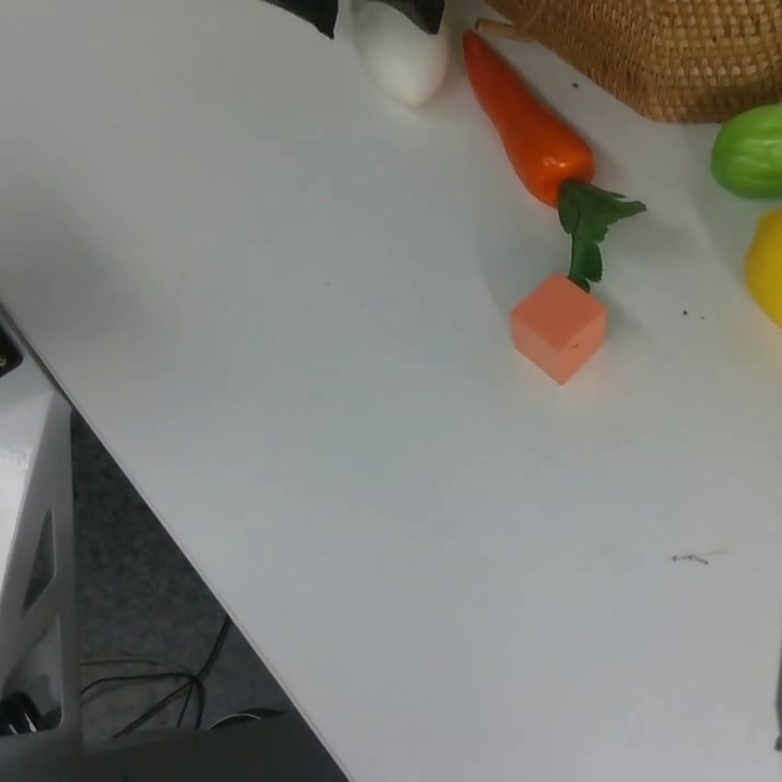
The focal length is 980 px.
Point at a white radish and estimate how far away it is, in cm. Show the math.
Position in the image: (404, 55)
Edges: (355, 42), (447, 70)
Size in pixels = sqrt((447 - 355)^2 + (70 - 42)^2) = 96 px
True size: about 5.8 cm
Depth = focal length * true size / size in pixels = 980 * 5.8 / 96 = 59.2 cm
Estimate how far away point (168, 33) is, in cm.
66.8
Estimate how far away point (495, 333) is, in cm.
53.7
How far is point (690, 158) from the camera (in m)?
0.586
